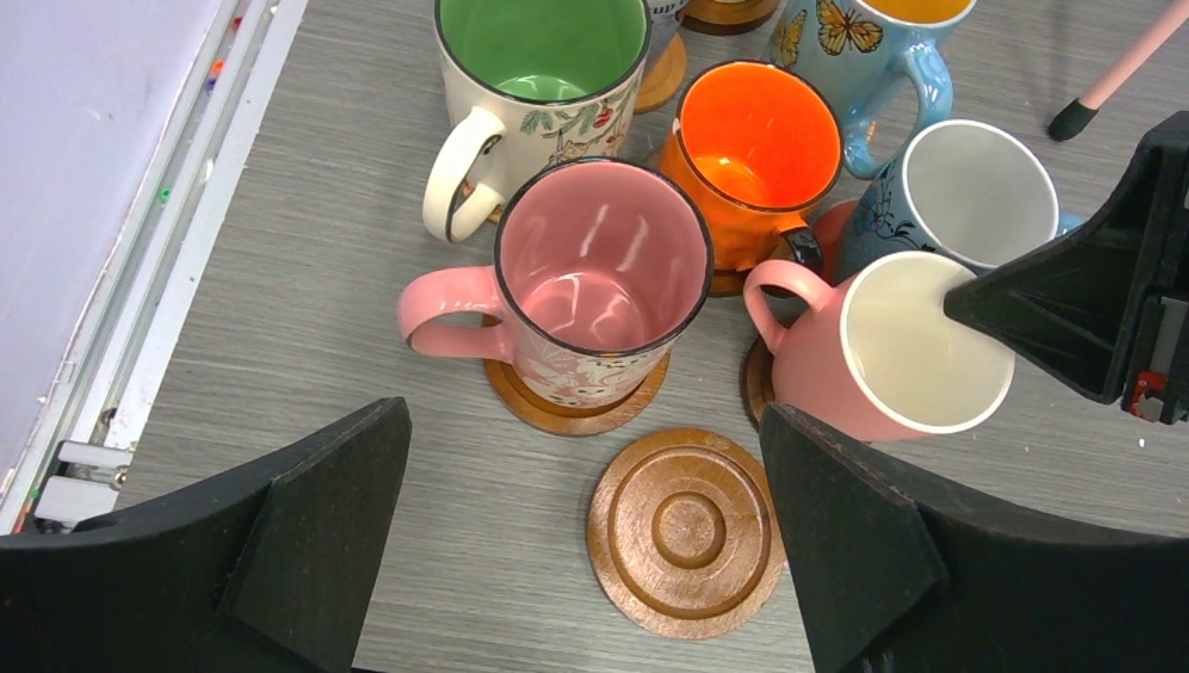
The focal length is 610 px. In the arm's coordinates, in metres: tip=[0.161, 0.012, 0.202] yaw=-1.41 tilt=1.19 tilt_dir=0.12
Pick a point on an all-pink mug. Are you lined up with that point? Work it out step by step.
All-pink mug: at (592, 288)
Spot straight below the gripper: (548, 479)
Offset right in the image: about 0.021 m
Offset up in the image: about 0.103 m
Image right, in the arm's axes = (cos(yaw), sin(yaw)) = (cos(-1.41), sin(-1.41)) = (0.160, -0.987)
Image up, in the arm's axes = (-sin(yaw), cos(yaw)) = (0.987, 0.160)
Move = offset right * image right + offset up * image up = 0.021 * (0.160, -0.987) + 0.103 * (0.987, 0.160) = (0.105, -0.004) m
New position = tip + move = (0.161, 0.012) + (0.105, -0.004) = (0.266, 0.008) m
Length of the move = sqrt(0.105^2 + (-0.004)^2) = 0.105 m
Lined up (within 0.02 m)? 0.105 >= 0.02, so no
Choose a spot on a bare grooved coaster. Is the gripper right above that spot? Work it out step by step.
Bare grooved coaster: at (683, 533)
Spot straight below the gripper: (548, 479)
Offset right in the image: about 0.073 m
Offset up in the image: about -0.028 m
Image right, in the arm's axes = (cos(yaw), sin(yaw)) = (cos(-1.41), sin(-1.41)) = (0.160, -0.987)
Image up, in the arm's axes = (-sin(yaw), cos(yaw)) = (0.987, 0.160)
Move = offset right * image right + offset up * image up = 0.073 * (0.160, -0.987) + (-0.028) * (0.987, 0.160) = (-0.016, -0.077) m
New position = tip + move = (0.161, 0.012) + (-0.016, -0.077) = (0.145, -0.065) m
Length of the move = sqrt((-0.016)^2 + (-0.077)^2) = 0.079 m
Lined up (within 0.02 m)? 0.079 >= 0.02, so no
